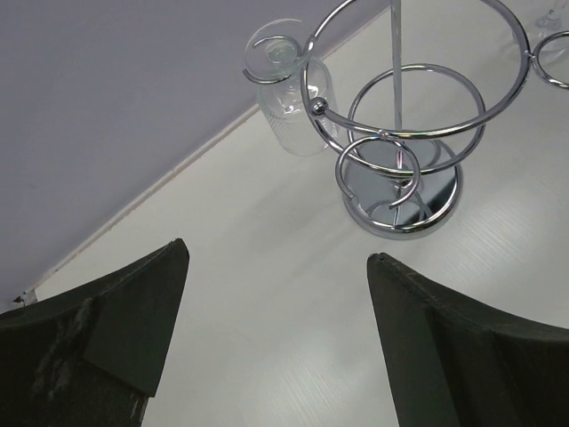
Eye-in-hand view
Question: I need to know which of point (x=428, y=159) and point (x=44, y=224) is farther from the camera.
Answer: point (x=44, y=224)

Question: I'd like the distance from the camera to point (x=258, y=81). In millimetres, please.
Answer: 262 mm

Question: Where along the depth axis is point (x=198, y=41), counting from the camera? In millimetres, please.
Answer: 432 mm

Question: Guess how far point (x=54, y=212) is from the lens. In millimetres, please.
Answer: 495 mm

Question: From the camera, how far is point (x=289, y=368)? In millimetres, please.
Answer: 410 mm

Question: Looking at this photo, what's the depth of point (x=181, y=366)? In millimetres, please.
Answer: 446 mm

